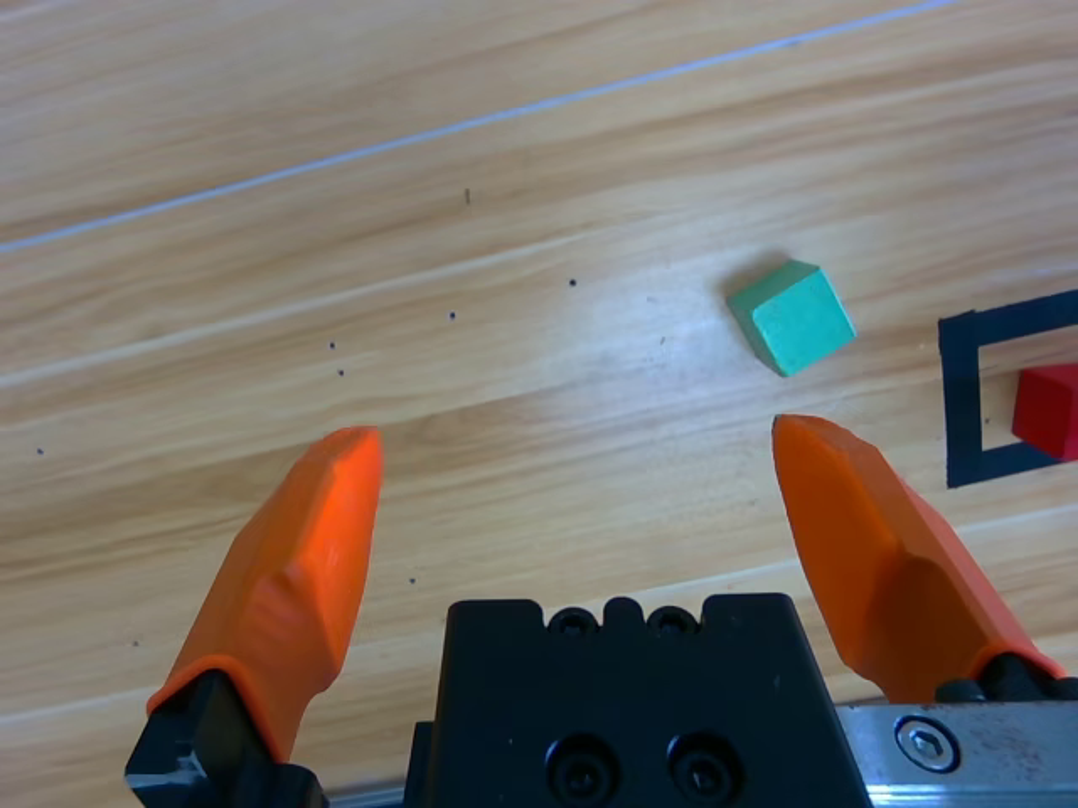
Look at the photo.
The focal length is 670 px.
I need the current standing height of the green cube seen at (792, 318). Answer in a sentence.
I'd say 42 mm.

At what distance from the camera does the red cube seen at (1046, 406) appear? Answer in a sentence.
It's roughly 346 mm from the lens.

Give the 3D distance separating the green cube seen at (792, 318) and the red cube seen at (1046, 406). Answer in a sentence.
It comes to 154 mm.

